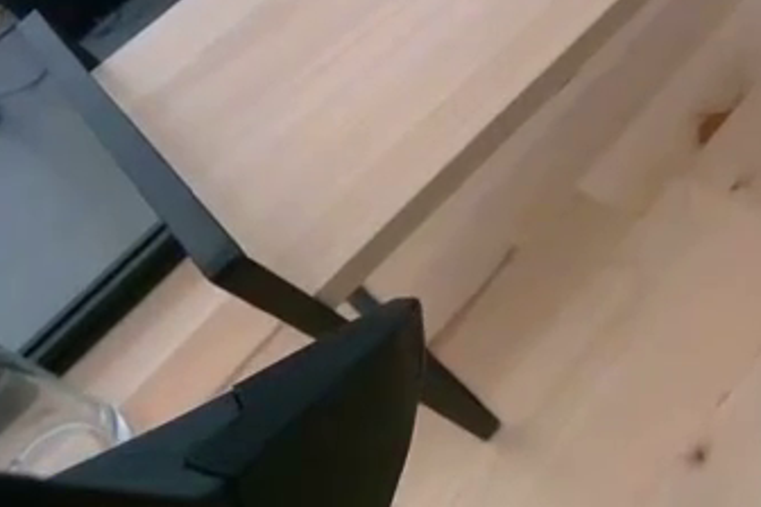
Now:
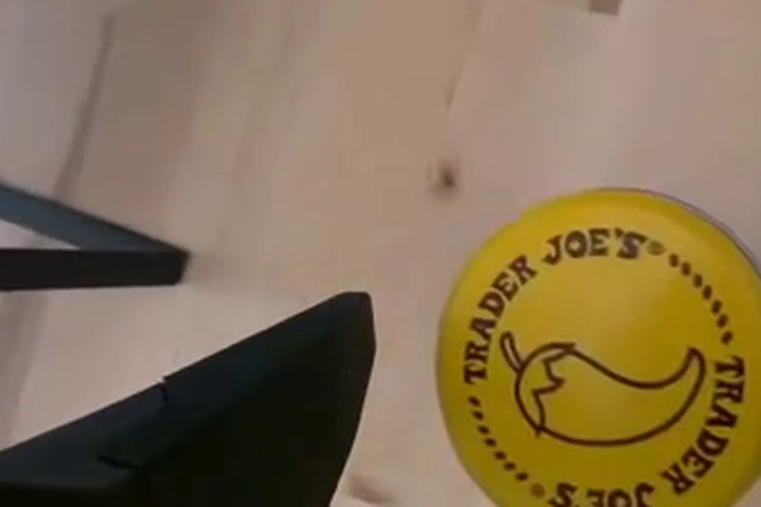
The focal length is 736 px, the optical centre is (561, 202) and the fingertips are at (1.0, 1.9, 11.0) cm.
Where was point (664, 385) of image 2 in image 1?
out of view
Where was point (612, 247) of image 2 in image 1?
out of view
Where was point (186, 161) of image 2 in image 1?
[524, 361]
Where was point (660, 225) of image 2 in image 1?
out of view
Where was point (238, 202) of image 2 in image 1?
[549, 405]
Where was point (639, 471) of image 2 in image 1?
out of view
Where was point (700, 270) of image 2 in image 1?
out of view
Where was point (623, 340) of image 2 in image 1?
out of view
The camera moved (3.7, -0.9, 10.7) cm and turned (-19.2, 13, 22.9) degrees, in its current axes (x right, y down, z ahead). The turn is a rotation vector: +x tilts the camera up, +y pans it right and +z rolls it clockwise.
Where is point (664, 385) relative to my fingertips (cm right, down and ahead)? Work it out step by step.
Same point in image 1: out of view, so can't triangulate
Estimated depth ≈ 9.4 cm
Right of the camera = (x - centre x) × depth / focal length = (664 - 561) × 9.4 / 736 = 1.3 cm
Down from the camera = (y - centre y) × depth / focal length = (385 - 202) × 9.4 / 736 = 2.3 cm
From the fingertips = (right, down, depth) - fingertips = (1.3, 2.3, 9.4) - (1.0, 1.9, 11.0) = (0.3, 0.4, -1.6) cm
Is that point where the fingertips would close? yes
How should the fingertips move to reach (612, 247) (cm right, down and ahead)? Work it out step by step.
Same point in image 1: out of view, so can't triangulate
Estimated depth ≈ 9.8 cm
Right of the camera = (x - centre x) × depth / focal length = (612 - 561) × 9.8 / 736 = 0.7 cm
Down from the camera = (y - centre y) × depth / focal length = (247 - 202) × 9.8 / 736 = 0.6 cm
From the fingertips = (right, down, depth) - fingertips = (0.7, 0.6, 9.8) - (1.0, 1.9, 11.0) = (-0.3, -1.3, -1.2) cm
Is that point where the fingertips would close? maybe
